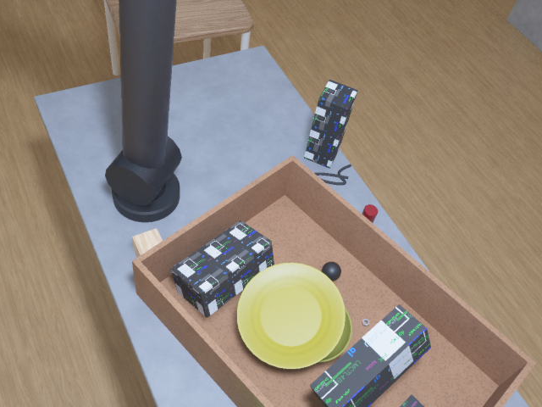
The image puts the surface at (308,176) at a depth of 118.2 centimeters.
Of the surface at (332,44) and the surface at (323,377), the one nearer the lens is the surface at (323,377).
The box @ (373,362) sits 91.9 centimeters from the camera.
Looking through the camera, the surface at (448,365) is about 108.8 centimeters away.
